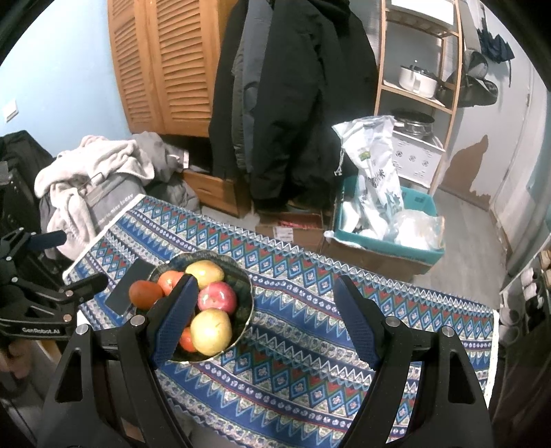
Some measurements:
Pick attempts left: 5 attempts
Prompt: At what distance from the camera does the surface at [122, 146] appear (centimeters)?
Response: About 56.6 cm.

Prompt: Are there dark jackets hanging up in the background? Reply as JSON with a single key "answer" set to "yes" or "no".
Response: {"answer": "yes"}

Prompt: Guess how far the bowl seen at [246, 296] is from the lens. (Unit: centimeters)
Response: About 36.3 cm.

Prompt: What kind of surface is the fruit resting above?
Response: It is above a table covered with a blue, red and white patterned cloth.

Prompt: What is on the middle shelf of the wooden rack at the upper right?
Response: A white pot with a lid

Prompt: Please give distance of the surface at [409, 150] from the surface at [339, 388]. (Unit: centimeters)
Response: About 71.1 cm.

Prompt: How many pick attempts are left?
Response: 5 attempts

